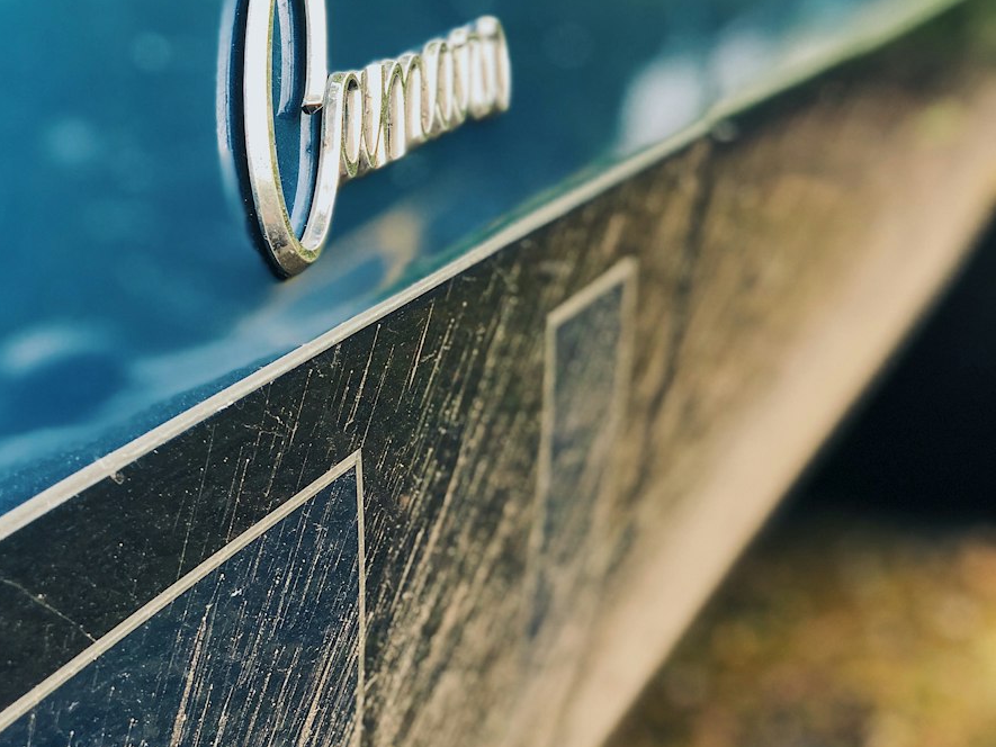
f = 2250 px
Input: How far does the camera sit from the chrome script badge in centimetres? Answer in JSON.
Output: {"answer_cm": 41.1}
